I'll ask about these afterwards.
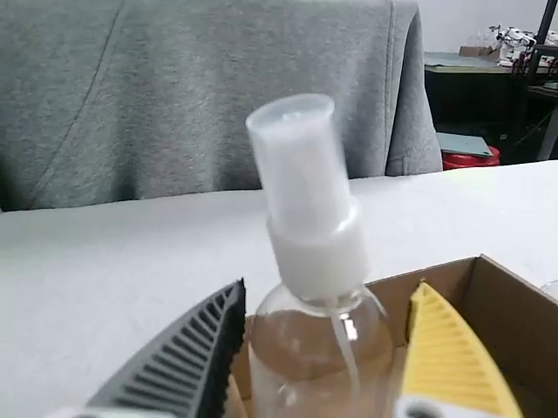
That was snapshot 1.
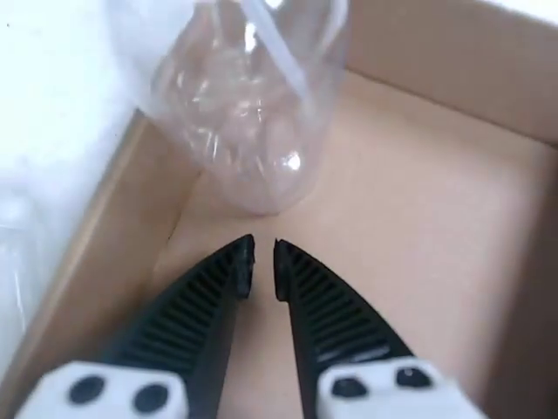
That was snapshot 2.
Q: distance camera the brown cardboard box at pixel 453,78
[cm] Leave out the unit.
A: 15
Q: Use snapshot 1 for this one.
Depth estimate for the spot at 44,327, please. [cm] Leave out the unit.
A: 22
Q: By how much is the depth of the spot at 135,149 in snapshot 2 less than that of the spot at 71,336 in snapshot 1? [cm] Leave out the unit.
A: 11
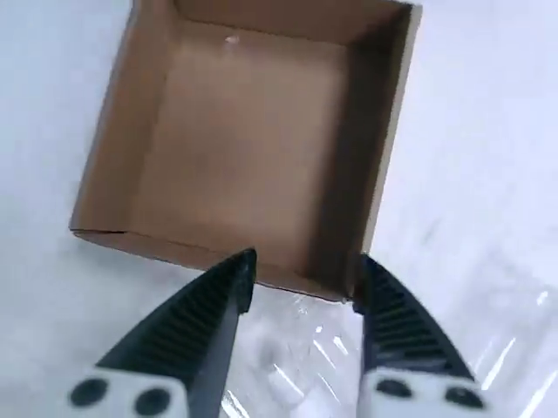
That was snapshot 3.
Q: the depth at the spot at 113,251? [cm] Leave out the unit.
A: 26
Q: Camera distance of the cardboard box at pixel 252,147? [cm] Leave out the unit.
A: 26
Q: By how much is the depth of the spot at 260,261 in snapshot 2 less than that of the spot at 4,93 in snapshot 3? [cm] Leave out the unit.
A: 13
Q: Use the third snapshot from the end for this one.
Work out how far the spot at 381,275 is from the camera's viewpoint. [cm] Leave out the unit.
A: 28
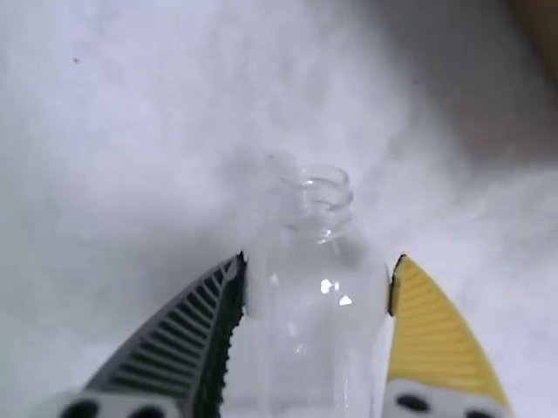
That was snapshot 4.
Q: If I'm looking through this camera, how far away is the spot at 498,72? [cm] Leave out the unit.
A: 11
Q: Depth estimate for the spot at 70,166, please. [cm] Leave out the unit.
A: 13
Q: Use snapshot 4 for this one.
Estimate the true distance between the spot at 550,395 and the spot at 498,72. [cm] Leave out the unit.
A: 14
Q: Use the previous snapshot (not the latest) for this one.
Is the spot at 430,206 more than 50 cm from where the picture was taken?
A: no
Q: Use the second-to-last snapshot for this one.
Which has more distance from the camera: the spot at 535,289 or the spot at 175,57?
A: spot at 175,57
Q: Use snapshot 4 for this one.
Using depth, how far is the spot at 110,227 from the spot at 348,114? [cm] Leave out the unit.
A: 9
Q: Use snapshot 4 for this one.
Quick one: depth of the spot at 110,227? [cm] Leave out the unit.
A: 14
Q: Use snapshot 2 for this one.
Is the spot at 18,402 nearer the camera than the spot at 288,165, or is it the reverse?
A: spot at 18,402
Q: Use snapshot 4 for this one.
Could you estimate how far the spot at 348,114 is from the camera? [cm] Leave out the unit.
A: 12
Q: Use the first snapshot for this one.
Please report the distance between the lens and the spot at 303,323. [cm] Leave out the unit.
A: 10
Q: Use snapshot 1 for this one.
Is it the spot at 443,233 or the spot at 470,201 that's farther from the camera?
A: spot at 470,201
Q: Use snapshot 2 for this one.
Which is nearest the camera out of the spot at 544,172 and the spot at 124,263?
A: spot at 124,263
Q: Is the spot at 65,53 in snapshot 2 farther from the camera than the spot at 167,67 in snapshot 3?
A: no
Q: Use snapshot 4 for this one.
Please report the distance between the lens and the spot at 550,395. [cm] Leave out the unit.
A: 16
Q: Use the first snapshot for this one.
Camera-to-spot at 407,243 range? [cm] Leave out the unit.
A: 31
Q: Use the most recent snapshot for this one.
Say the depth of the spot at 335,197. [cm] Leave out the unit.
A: 13
